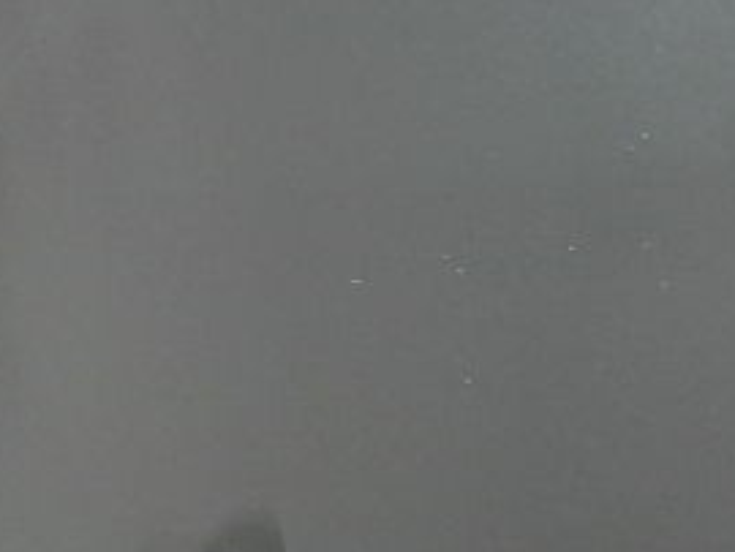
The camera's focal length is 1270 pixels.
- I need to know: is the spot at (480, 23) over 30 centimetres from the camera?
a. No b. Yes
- b. Yes
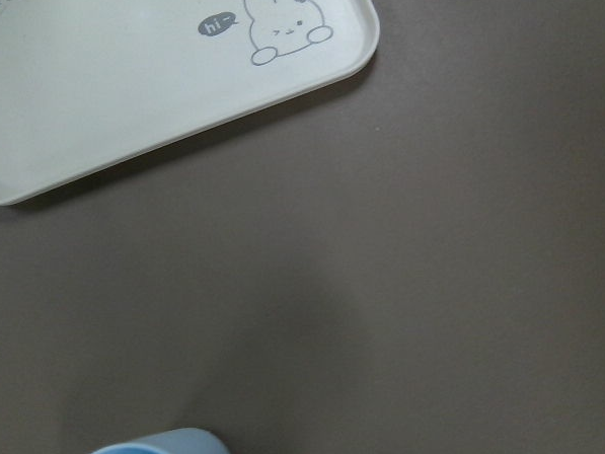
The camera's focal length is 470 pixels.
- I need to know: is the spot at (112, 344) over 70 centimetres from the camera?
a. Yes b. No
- b. No
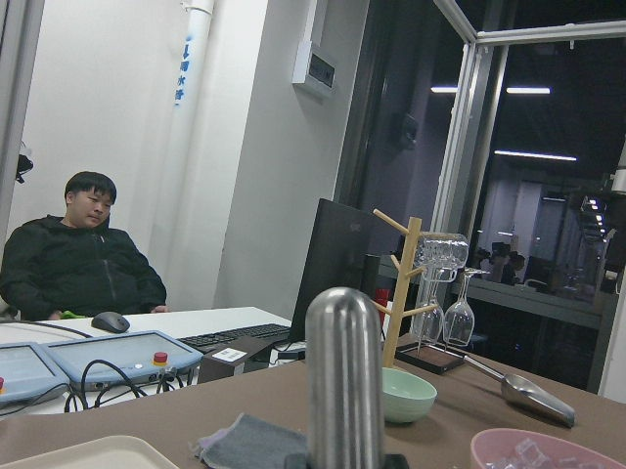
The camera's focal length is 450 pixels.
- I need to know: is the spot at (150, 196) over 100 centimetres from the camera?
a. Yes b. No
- a. Yes
